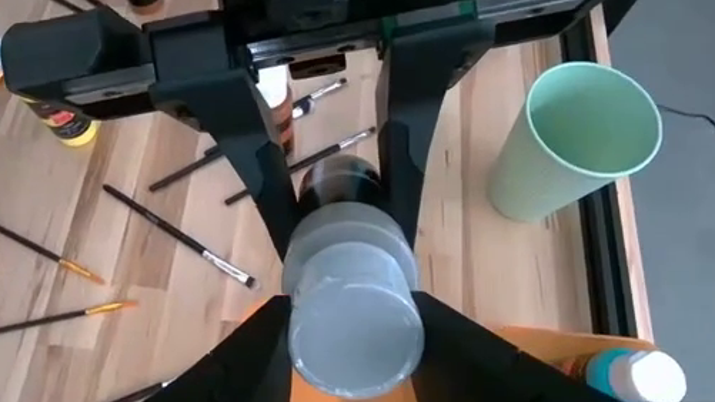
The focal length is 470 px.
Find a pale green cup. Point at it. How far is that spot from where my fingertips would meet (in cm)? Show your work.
Where the fingertips would meet: pixel (356, 310), depth ≈ 10.9 cm
Pale green cup: pixel (584, 138), depth ≈ 32.7 cm
Ahead = object depth - fingertip depth = 32.7 - 10.9 = 21.8 cm
Right of the fingertips ≈ 18.3 cm
Down from the fingertips ≈ -8.4 cm
Total distance = sqrt(ahead^2 + right^2 + down^2) = sqrt(21.8^2 + 18.3^2 + (-8.4)^2) = 29.7 cm
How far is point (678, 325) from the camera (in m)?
1.123
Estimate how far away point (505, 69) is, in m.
0.425
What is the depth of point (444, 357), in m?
0.080
